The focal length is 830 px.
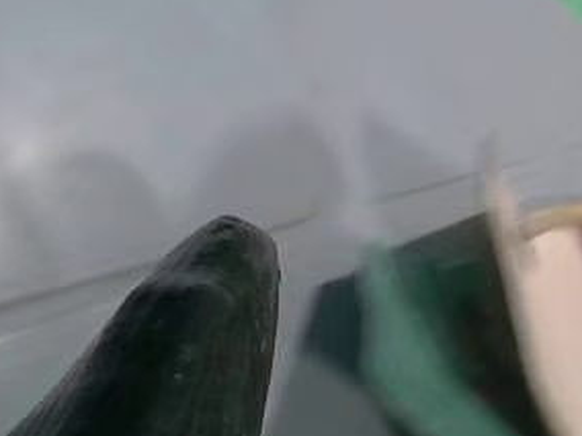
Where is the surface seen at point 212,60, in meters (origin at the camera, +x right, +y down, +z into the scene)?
(-0.016, -0.033, 0.179)

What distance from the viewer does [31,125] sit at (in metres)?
0.142

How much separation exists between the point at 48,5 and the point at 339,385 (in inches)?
3.50

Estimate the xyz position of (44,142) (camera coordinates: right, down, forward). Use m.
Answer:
(-0.040, -0.013, 0.143)

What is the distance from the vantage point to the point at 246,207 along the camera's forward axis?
168 mm

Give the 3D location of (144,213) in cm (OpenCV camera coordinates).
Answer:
(-2.5, -0.1, 15.1)

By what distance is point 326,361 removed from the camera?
0.539 ft

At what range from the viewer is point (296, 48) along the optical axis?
0.657ft

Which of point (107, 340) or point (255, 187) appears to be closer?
point (107, 340)

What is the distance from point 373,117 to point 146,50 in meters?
0.066

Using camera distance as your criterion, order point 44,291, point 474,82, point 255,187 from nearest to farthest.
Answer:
point 44,291
point 255,187
point 474,82

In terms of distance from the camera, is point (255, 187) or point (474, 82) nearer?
point (255, 187)

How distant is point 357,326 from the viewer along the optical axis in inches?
6.88

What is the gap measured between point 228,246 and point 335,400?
7.6 centimetres

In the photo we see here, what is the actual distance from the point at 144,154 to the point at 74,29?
0.026m

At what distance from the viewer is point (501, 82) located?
26.6 cm

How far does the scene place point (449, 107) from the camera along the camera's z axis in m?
0.237

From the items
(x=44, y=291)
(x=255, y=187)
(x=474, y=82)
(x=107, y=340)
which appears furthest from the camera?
(x=474, y=82)

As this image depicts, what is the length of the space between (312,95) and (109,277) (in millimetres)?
77

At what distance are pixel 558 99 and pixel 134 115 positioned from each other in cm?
18.4

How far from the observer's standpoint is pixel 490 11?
0.280 meters

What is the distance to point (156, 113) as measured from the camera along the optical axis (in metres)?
0.162

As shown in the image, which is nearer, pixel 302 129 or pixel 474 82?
pixel 302 129
